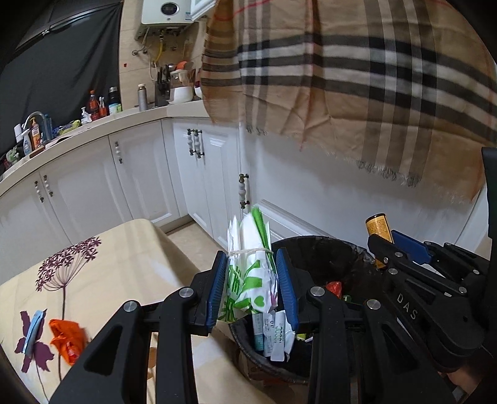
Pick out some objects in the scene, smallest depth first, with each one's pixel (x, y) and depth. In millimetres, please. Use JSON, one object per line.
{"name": "orange plastic wrapper", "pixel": [335, 287], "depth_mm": 332}
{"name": "black trash bin", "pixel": [327, 259], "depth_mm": 366}
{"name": "metal thermos bottle", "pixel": [142, 96], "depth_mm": 1035}

